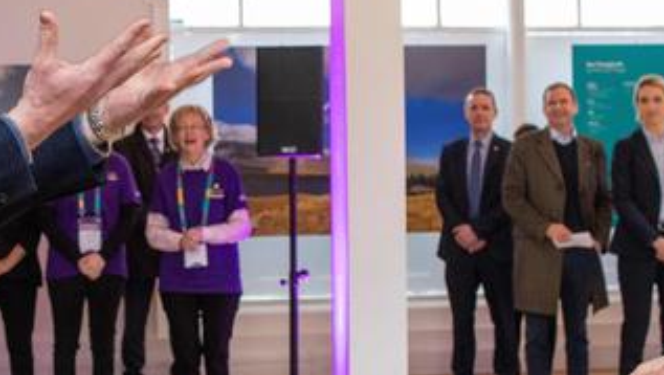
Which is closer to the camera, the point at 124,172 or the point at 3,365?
the point at 124,172

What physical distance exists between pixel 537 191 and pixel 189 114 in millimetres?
2035

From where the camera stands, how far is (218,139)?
1053cm

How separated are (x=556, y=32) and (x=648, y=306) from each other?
3.13 meters

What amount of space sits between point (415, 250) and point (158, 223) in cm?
333

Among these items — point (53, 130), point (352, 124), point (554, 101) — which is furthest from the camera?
point (554, 101)

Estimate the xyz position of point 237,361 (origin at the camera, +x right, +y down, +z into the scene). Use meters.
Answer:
(-0.64, 1.17, 10.32)

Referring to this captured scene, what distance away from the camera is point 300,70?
7.65 meters

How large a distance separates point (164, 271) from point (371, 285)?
3.75 ft

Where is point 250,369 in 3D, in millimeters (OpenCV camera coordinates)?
(-554, 1232, 10345)

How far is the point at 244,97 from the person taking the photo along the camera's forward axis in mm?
10582

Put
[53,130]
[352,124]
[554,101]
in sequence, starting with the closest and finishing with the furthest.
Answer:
[53,130]
[352,124]
[554,101]

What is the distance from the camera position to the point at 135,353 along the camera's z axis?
9792 mm

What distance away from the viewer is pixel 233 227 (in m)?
7.73

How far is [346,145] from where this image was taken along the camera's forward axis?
7.18 metres

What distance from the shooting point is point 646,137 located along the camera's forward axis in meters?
8.45

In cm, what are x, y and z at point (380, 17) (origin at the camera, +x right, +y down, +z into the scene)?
(23, -80, 720)

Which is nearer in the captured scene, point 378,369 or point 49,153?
point 49,153

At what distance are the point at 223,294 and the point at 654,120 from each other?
8.46 ft

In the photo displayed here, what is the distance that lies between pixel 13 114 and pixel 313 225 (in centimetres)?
886

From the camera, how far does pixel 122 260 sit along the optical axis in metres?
8.05

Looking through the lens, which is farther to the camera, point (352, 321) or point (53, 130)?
point (352, 321)

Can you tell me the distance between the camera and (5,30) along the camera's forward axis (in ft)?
32.4
